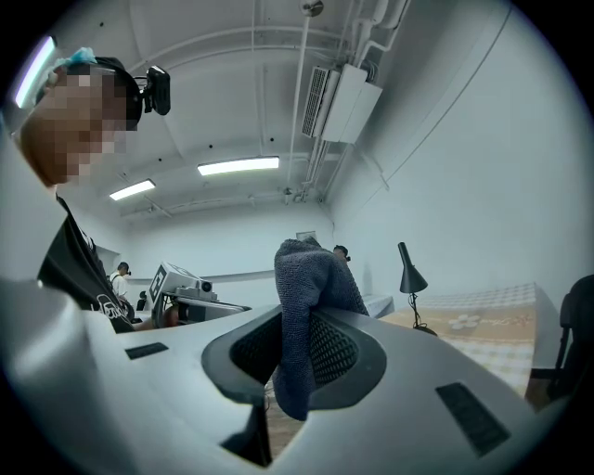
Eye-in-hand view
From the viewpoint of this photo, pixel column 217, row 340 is 0.06 m away.
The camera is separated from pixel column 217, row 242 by 2.95 m.
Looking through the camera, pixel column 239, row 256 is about 2.93 m away.
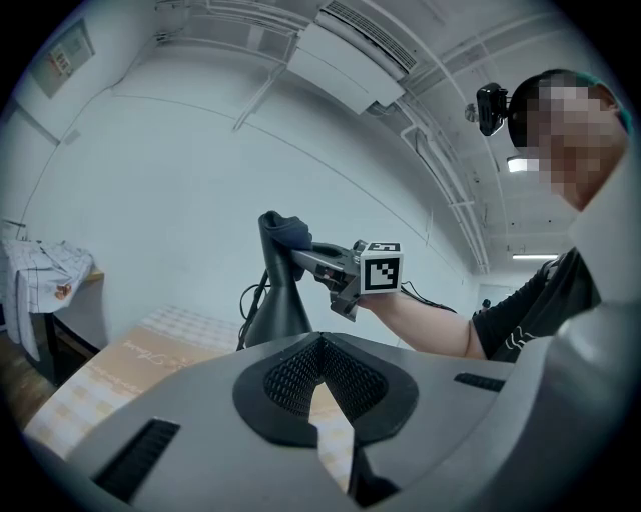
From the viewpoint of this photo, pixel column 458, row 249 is 2.79 m away.
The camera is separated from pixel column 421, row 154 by 1.30 m.
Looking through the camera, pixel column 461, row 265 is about 2.92 m away.
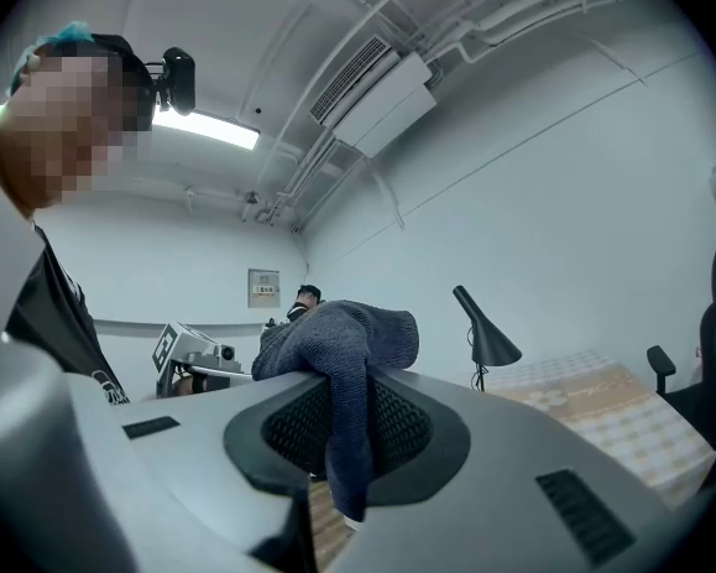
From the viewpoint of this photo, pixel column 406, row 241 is 1.67 m away.
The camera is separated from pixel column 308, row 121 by 1.64 m.
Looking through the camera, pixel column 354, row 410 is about 0.09 m away.
